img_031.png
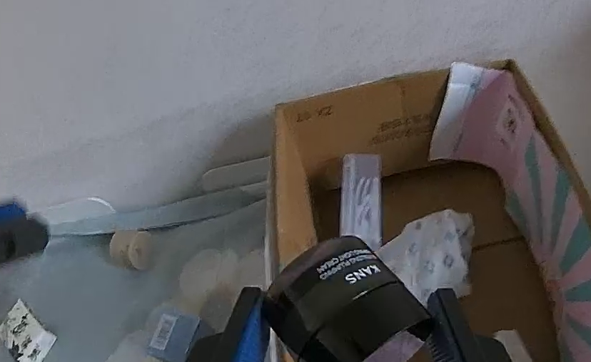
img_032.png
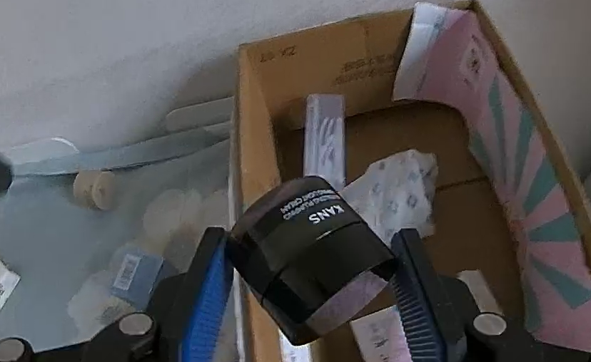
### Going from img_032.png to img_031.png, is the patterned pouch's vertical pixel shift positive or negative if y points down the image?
Positive.

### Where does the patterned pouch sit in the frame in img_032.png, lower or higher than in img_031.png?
Higher.

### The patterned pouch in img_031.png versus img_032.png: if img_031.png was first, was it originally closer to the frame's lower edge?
Yes.

